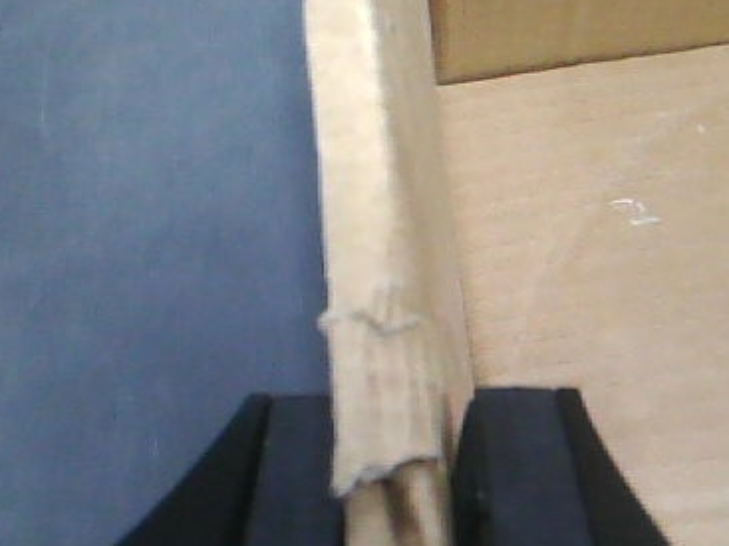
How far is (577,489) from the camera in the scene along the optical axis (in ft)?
0.295

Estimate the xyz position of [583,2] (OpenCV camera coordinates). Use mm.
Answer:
(67, -83, 293)

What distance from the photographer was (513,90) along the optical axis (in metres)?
0.325

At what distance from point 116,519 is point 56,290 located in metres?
0.114

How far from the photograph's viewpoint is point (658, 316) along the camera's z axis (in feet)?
0.952

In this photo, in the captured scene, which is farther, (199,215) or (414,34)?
(199,215)

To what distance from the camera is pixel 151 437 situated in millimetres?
440

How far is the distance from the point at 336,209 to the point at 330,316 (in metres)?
0.011

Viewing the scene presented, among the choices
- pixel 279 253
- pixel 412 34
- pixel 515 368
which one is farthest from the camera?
pixel 279 253

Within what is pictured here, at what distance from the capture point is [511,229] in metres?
0.304

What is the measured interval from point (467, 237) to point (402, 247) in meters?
0.208

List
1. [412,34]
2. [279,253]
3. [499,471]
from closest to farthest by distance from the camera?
[499,471]
[412,34]
[279,253]

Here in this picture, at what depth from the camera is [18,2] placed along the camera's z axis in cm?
55.8

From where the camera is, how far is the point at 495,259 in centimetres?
30.1

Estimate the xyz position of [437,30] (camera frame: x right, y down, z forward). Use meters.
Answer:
(0.023, -0.077, 0.305)

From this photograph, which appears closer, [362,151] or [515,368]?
[362,151]

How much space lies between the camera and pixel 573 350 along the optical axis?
28.7 centimetres

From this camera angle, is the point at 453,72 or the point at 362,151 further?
the point at 453,72

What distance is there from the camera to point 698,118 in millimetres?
314

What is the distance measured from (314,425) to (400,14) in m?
0.056

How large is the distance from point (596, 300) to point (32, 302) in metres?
0.292

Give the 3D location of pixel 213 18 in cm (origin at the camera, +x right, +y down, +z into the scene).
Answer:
(-8.1, -13.7, 51.9)
